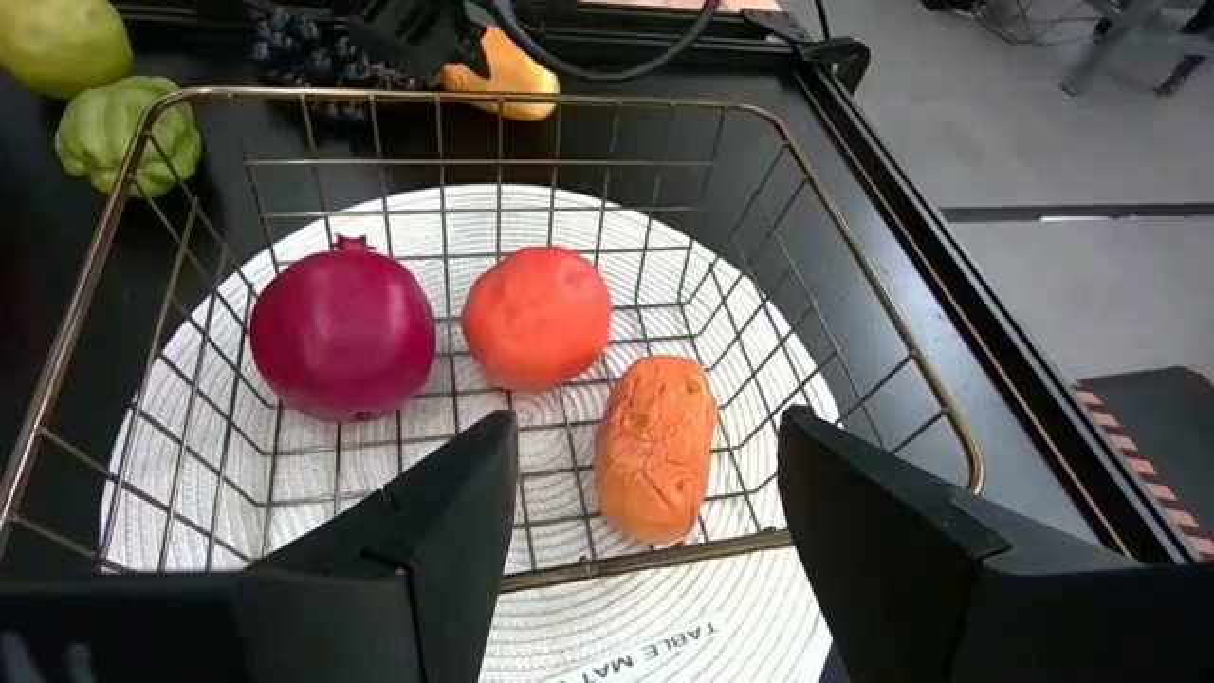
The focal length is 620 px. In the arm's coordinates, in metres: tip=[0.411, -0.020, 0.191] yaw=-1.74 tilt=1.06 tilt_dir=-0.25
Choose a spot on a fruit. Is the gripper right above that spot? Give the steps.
Fruit: pixel (344, 340)
Spot straight below the gripper: (563, 672)
Offset right in the picture ~ -0.104 m
Offset up in the picture ~ 0.110 m
Picture right, in the arm's axes = (cos(yaw), sin(yaw)) = (cos(-1.74), sin(-1.74)) = (-0.168, -0.986)
Picture up, in the arm's axes = (-sin(yaw), cos(yaw)) = (0.986, -0.168)
Move = offset right * picture right + offset up * picture up = -0.104 * (-0.168, -0.986) + 0.110 * (0.986, -0.168) = (0.126, 0.084) m
Goal = tip + move = (0.411, -0.020) + (0.126, 0.084) = (0.537, 0.064) m
Length of the move = sqrt(0.126**2 + 0.084**2) = 0.151 m
Lined up (within 0.02 m)? 0.151 >= 0.02, so no
